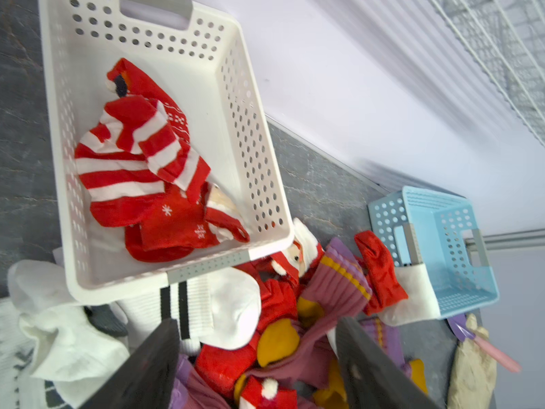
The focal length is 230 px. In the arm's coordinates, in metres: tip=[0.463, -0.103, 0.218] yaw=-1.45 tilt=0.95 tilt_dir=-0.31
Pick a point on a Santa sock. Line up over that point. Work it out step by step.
Santa sock: pixel (390, 293)
Spot straight below the gripper: (167, 309)
Gap right in the image ≈ 0.325 m
Gap up in the image ≈ 0.014 m
Image right, in the arm's axes = (cos(yaw), sin(yaw)) = (cos(-1.45), sin(-1.45)) = (0.121, -0.993)
Image up, in the arm's axes = (-sin(yaw), cos(yaw)) = (0.993, 0.121)
Move = gap right × image right + gap up × image up = 0.325 × (0.121, -0.993) + 0.014 × (0.993, 0.121) = (0.053, -0.321) m
Target = tip + move = (0.463, -0.103) + (0.053, -0.321) = (0.516, -0.424) m
Length of the move = √(0.053² + (-0.321)²) = 0.325 m
Already lined up (within 0.02 m)? 0.325 ≥ 0.02, so no
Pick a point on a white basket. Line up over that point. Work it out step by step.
White basket: pixel (197, 61)
Spot straight below the gripper: (167, 309)
Gap right in the image ≈ 0.002 m
Gap up in the image ≈ 0.318 m
Image right, in the arm's axes = (cos(yaw), sin(yaw)) = (cos(-1.45), sin(-1.45)) = (0.121, -0.993)
Image up, in the arm's axes = (-sin(yaw), cos(yaw)) = (0.993, 0.121)
Move = gap right × image right + gap up × image up = 0.002 × (0.121, -0.993) + 0.318 × (0.993, 0.121) = (0.316, 0.036) m
Target = tip + move = (0.463, -0.103) + (0.316, 0.036) = (0.779, -0.067) m
Length of the move = √(0.316² + 0.036²) = 0.318 m
Already lined up (within 0.02 m)? 0.318 ≥ 0.02, so no
